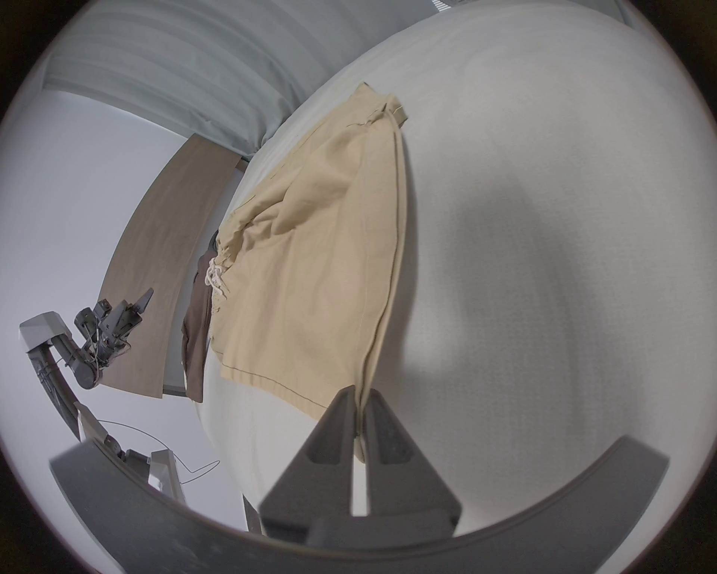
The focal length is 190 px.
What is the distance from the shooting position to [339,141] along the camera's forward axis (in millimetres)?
141

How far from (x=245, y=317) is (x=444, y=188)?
0.711ft

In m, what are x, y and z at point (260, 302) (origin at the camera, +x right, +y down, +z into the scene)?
(-0.102, 0.016, 0.191)

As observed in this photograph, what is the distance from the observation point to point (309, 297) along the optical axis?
151 mm

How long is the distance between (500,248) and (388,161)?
87mm

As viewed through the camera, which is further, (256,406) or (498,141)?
(256,406)

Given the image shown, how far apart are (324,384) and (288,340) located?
2.07 inches

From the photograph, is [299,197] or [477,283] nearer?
[477,283]

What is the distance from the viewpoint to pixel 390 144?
115 mm

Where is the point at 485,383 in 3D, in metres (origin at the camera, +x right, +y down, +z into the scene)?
(0.054, 0.040, 0.067)

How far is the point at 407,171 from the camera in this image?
5.04 inches

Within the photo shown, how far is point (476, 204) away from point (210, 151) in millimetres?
1549

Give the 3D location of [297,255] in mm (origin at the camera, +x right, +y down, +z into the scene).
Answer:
(-60, -32, 186)

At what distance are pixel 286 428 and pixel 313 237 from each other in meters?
0.17

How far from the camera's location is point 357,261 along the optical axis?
0.12 meters

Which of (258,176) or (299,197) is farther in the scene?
(258,176)

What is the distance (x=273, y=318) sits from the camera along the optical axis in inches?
7.16

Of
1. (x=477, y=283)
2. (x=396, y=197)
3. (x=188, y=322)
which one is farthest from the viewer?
(x=188, y=322)

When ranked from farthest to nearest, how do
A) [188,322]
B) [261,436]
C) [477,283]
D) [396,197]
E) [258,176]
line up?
1. [258,176]
2. [188,322]
3. [261,436]
4. [396,197]
5. [477,283]

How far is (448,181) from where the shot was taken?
0.338 feet

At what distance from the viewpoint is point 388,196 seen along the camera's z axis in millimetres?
108

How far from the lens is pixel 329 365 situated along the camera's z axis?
119 millimetres

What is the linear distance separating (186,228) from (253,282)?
1023 mm
